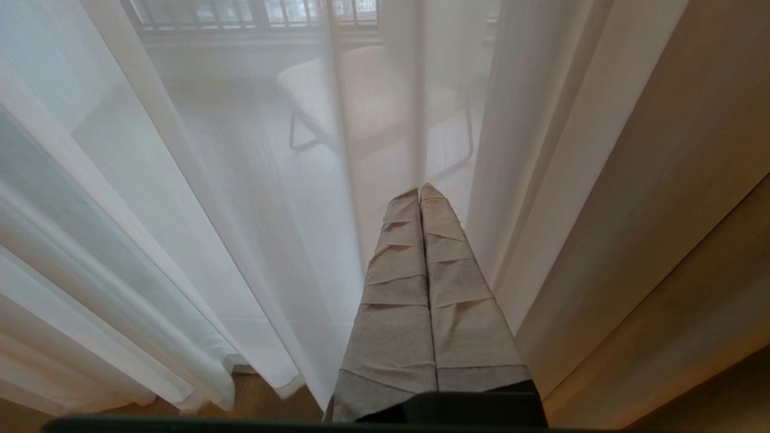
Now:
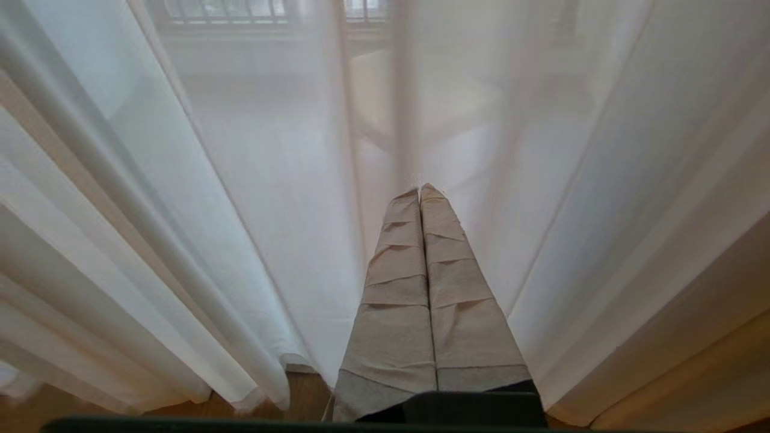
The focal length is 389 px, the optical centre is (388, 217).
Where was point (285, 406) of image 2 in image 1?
[227, 407]
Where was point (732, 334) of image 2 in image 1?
[611, 339]
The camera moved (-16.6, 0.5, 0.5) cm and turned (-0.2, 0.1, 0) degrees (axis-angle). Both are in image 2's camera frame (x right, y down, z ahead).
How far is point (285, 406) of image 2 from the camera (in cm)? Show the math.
Same point in image 1: (227, 407)
Lens distortion: small
Without the rotation = (227, 407) rotated by (0.2, -0.1, 0) degrees = (226, 405)
Shift in x = 226 − 285 = -59 px
Pixels from centre = 226 − 388 = -162 px
Depth = (focal length × move right − pixels from centre × move ahead) / shift = (389 × (-16.6) − (-162) × 0.5) / (-59) = (-6457.4 − (-81)) / (-59) = -6376.4 / (-59) = 108.1 cm
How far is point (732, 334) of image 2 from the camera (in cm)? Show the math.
Same point in image 1: (611, 339)
Lens distortion: small
Without the rotation = (611, 339) rotated by (0.2, -0.1, 0) degrees = (610, 337)
Shift in x = 610 − 732 = -122 px
Pixels from centre = 610 − 388 = 222 px
Depth = (focal length × move right − pixels from centre × move ahead) / shift = (389 × (-16.6) − 222 × 0.5) / (-122) = (-6457.4 − 111) / (-122) = -6568.4 / (-122) = 53.8 cm
